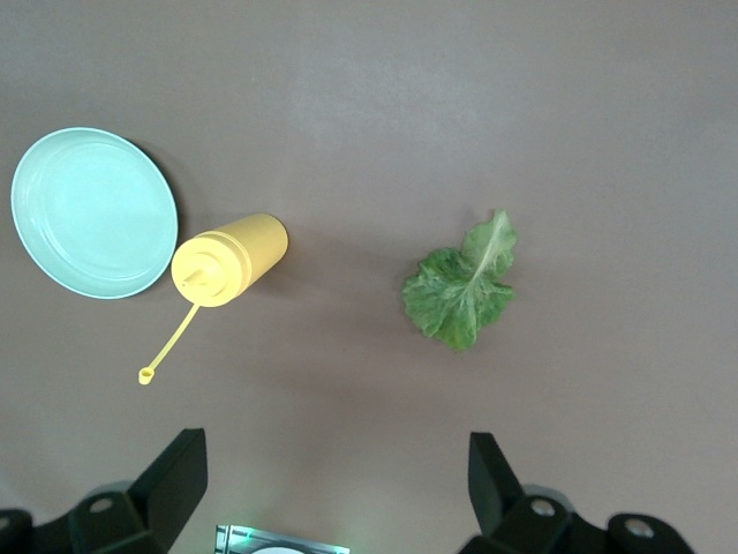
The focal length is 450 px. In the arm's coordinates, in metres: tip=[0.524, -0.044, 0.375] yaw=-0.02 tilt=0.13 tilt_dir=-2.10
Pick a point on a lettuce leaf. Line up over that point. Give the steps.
Lettuce leaf: pixel (454, 297)
Going straight down, the gripper lands at: (380, 255)
Error right in the picture ≈ 0.087 m
Error up in the picture ≈ -0.047 m
Picture right, in the arm's axes = (cos(yaw), sin(yaw)) = (cos(-0.02), sin(-0.02)) = (1.000, -0.020)
Picture up, in the arm's axes = (-sin(yaw), cos(yaw)) = (0.020, 1.000)
Move = error right * picture right + error up * picture up = 0.087 * (1.000, -0.020) + (-0.047) * (0.020, 1.000) = (0.086, -0.049) m
New position = tip + move = (0.524, -0.044) + (0.086, -0.049) = (0.610, -0.093) m
Length of the move = sqrt(0.086^2 + (-0.049)^2) = 0.099 m
Lined up before the move (within 0.02 m)? 0.099 >= 0.02, so no
